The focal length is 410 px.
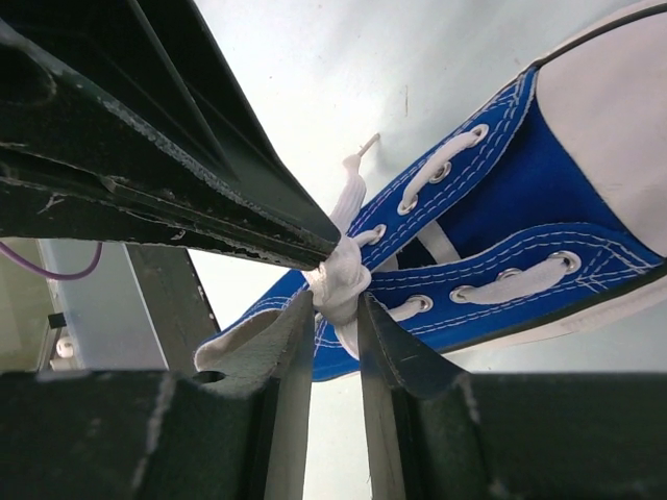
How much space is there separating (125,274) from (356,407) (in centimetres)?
38.1

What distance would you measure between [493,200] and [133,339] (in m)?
0.50

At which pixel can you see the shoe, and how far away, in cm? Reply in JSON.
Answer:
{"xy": [500, 214], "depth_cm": 13.5}

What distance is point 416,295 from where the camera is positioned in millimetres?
145

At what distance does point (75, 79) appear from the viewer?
60 mm

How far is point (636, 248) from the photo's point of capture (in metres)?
0.12

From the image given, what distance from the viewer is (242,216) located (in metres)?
0.09

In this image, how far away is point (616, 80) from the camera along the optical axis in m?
0.11

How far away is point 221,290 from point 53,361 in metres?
0.66

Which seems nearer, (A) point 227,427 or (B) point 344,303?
(A) point 227,427

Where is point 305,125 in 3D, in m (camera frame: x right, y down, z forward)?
(-0.020, -0.080, 0.258)

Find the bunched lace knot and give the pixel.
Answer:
(339, 276)

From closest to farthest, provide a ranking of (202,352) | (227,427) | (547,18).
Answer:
(227,427) < (547,18) < (202,352)

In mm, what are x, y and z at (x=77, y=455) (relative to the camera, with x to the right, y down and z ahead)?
(-20, 16, 31)

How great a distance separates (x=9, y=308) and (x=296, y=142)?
227.4 centimetres

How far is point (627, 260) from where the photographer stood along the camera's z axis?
0.12 meters

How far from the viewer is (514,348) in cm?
18.0

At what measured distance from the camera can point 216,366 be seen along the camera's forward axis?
0.268 ft

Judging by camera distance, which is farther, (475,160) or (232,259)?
(232,259)
